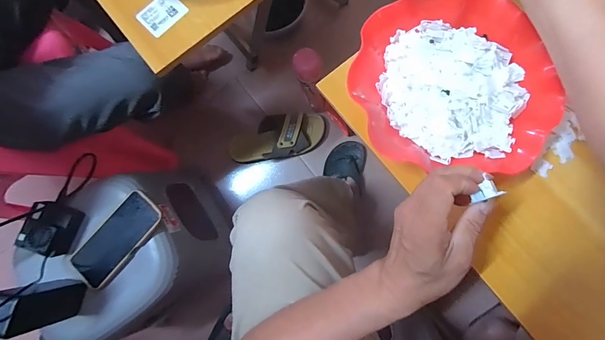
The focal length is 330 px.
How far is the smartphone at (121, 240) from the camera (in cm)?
58.1
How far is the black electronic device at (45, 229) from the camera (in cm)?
57.2
